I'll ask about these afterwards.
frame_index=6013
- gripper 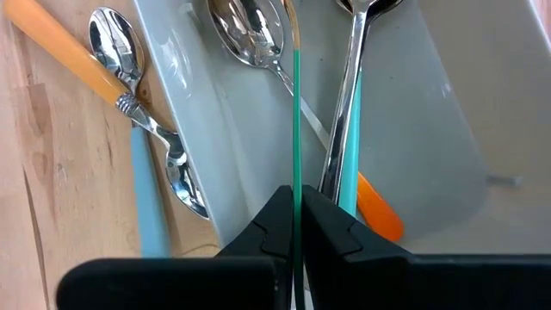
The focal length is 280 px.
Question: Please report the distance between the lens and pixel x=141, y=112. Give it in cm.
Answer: 16.7

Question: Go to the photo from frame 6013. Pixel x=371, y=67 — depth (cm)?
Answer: 16.1

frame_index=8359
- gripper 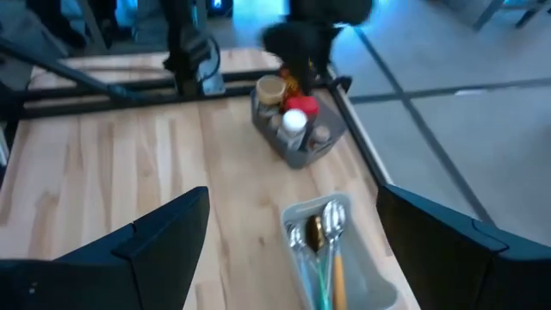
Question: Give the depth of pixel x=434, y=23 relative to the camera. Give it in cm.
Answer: 275.4

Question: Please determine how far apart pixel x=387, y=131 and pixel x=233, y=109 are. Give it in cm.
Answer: 144.7

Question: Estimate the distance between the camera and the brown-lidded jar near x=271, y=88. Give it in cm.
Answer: 60.3

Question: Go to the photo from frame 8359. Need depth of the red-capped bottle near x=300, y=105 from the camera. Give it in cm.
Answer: 59.7

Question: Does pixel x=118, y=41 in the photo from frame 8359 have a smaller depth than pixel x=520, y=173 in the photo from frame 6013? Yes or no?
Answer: no

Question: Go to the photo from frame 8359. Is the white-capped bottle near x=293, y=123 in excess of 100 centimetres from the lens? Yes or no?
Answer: no

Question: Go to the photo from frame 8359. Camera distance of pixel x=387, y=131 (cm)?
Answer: 186.3

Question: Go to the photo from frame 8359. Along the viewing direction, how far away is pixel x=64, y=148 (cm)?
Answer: 57.4

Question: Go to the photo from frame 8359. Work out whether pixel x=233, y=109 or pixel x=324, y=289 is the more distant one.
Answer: pixel x=233, y=109

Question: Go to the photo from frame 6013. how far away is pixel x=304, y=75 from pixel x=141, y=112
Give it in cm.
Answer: 9.9

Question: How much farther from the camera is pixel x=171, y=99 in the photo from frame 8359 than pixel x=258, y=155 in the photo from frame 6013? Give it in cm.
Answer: 50.1

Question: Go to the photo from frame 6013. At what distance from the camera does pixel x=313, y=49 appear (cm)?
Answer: 16.4

